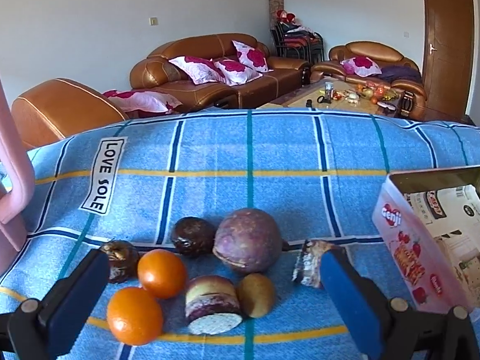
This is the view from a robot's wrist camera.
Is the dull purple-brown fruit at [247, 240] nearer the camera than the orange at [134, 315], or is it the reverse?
the orange

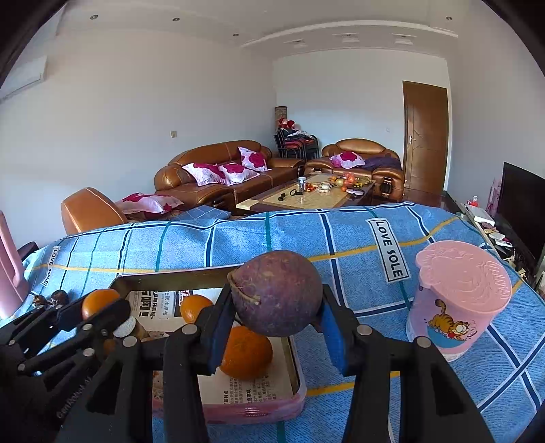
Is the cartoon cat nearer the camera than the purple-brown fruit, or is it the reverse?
the purple-brown fruit

